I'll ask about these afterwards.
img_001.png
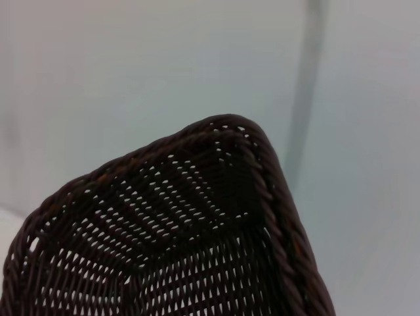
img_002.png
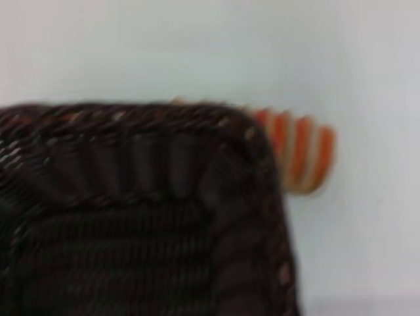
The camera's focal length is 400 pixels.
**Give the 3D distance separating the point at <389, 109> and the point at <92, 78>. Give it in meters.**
It's about 0.221 m.

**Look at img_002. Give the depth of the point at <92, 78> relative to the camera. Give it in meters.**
Somewhere near 0.296 m.

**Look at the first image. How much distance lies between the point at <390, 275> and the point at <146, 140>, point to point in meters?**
It's about 0.306 m.

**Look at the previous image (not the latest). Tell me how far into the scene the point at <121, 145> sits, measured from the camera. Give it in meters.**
It's 0.503 m away.

